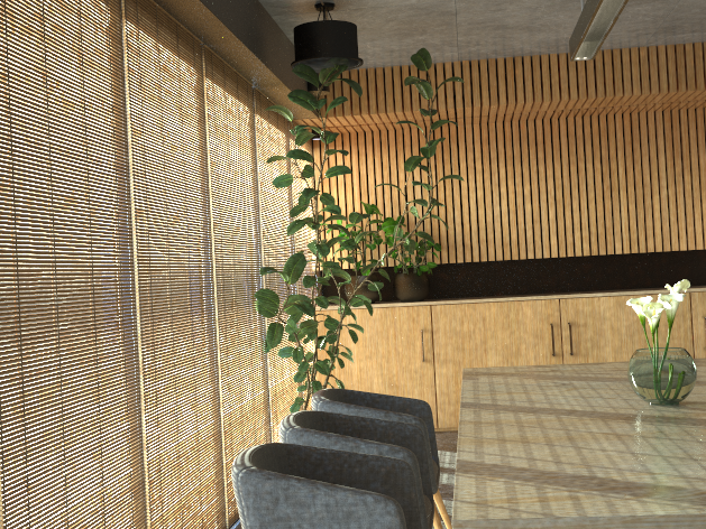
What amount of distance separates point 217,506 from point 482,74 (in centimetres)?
493

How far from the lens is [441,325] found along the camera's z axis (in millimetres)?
9709

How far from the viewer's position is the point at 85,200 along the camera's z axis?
4.16 meters

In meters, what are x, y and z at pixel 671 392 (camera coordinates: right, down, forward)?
(1.38, 0.55, 4.30)

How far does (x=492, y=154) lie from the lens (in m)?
10.3

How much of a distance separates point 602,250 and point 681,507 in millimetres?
7770

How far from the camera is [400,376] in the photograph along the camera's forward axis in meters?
9.76

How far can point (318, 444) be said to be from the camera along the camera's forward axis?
429 cm

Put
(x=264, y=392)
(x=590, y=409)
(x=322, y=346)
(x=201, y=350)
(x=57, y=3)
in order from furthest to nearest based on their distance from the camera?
(x=322, y=346)
(x=264, y=392)
(x=201, y=350)
(x=590, y=409)
(x=57, y=3)

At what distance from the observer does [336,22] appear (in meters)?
6.82

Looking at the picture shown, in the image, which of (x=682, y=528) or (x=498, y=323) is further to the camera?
(x=498, y=323)

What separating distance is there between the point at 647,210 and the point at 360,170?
295cm

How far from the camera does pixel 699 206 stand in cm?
1002

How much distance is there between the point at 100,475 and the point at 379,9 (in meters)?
4.29

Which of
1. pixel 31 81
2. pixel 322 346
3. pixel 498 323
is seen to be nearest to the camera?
pixel 31 81

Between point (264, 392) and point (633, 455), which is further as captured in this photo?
point (264, 392)

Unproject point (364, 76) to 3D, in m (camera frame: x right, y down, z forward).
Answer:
(0.10, -1.76, 9.27)

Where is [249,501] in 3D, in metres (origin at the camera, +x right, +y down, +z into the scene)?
(-0.35, 0.81, 3.42)

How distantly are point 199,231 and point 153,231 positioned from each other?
87 cm

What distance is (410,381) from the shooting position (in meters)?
9.74

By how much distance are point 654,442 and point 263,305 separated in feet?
14.0

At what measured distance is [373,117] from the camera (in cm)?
944
